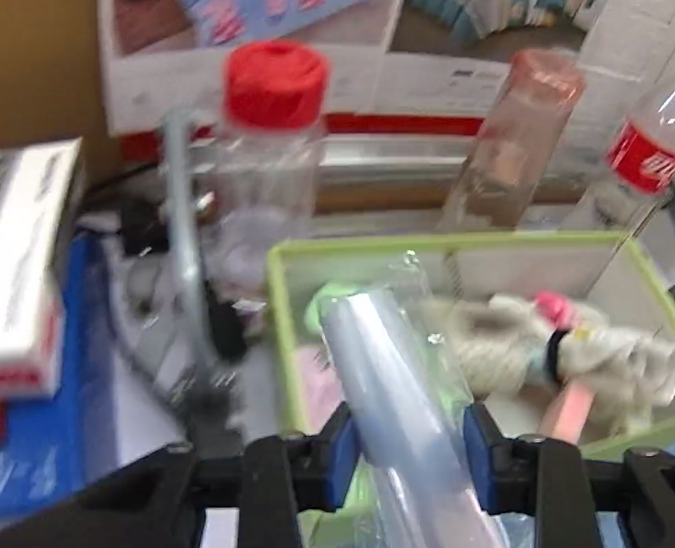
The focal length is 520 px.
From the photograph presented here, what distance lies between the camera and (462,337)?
0.28 m

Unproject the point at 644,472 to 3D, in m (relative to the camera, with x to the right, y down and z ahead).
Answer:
(0.054, 0.036, 0.075)

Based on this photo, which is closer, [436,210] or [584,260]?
[584,260]

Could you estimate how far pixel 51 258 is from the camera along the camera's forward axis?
0.24 meters

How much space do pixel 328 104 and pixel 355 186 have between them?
70 mm

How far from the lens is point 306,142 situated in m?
0.28

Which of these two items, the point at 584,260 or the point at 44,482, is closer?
the point at 44,482

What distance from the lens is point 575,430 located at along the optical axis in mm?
284

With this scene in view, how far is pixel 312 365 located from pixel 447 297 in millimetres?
110

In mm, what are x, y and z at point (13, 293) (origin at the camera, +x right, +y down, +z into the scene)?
(-157, 8, 212)

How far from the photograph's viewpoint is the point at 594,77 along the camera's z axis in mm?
451

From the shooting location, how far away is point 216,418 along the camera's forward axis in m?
0.29

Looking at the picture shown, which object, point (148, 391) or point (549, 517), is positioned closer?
point (549, 517)

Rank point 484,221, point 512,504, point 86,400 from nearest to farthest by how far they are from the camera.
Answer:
point 512,504 < point 86,400 < point 484,221

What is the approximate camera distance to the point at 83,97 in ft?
1.07

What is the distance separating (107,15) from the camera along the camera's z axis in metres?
0.28

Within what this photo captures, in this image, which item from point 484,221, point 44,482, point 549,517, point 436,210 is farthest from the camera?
point 436,210

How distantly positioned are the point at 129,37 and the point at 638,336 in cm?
37.6

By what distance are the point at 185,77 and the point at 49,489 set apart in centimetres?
27.0

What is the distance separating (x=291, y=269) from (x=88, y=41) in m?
0.21

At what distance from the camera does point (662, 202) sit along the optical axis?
38.9cm

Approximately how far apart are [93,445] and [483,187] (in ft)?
0.99

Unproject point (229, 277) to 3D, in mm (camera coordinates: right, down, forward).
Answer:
(-73, 2, 341)
